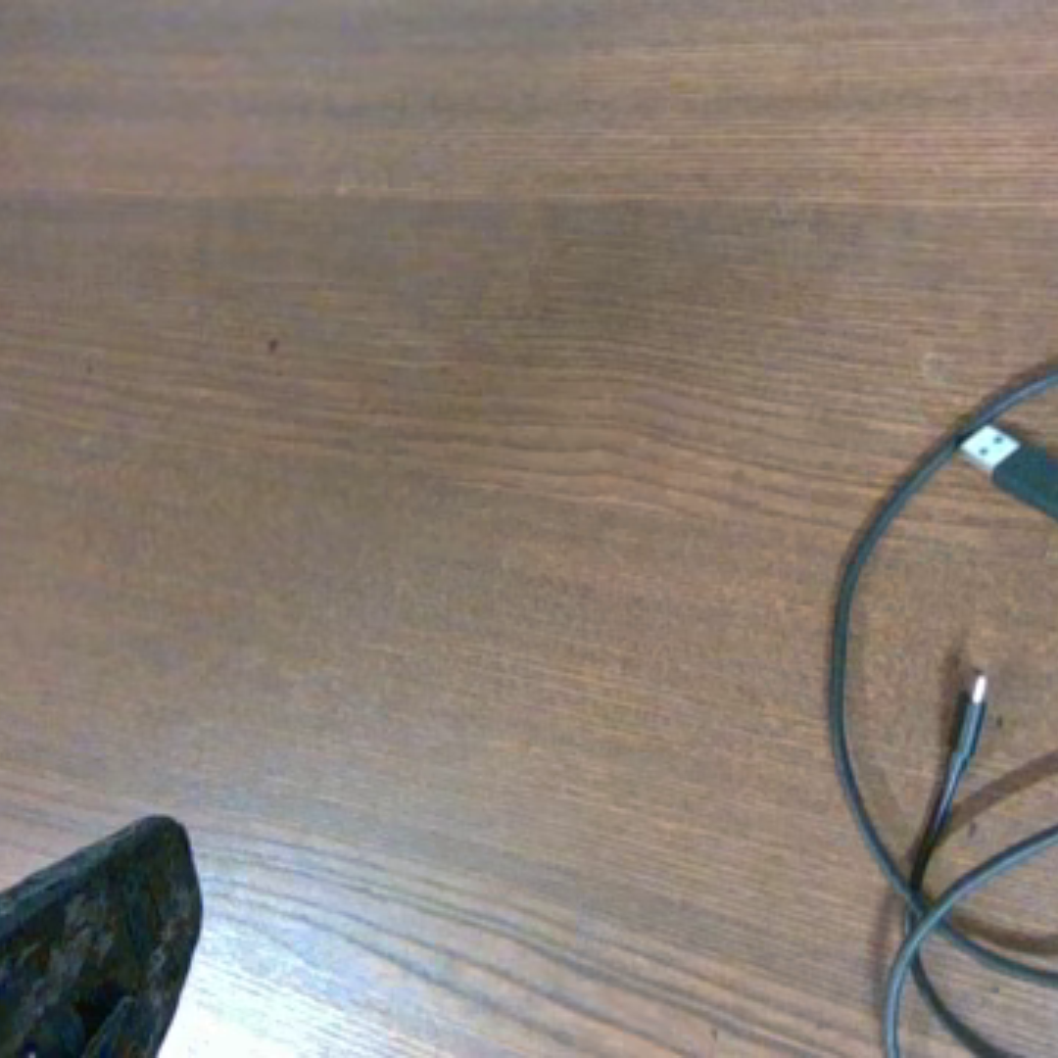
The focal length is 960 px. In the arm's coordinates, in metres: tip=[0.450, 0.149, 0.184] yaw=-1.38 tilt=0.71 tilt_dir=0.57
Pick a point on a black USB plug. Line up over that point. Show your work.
Black USB plug: at (1027, 471)
Spot straight below the gripper: (866, 787)
Gap right in the picture ≈ 0.050 m
Gap up in the picture ≈ 0.088 m
Picture right, in the arm's axes = (cos(yaw), sin(yaw)) = (cos(-1.38), sin(-1.38)) = (0.190, -0.982)
Picture up, in the arm's axes = (-sin(yaw), cos(yaw)) = (0.982, 0.190)
Move = gap right * picture right + gap up * picture up = 0.050 * (0.190, -0.982) + 0.088 * (0.982, 0.190) = (0.096, -0.032) m
Goal = tip + move = (0.450, 0.149) + (0.096, -0.032) = (0.546, 0.117) m
Distance to move = sqrt(0.096^2 + (-0.032)^2) = 0.101 m
Lined up already (within 0.02 m)? 0.101 >= 0.02, so no
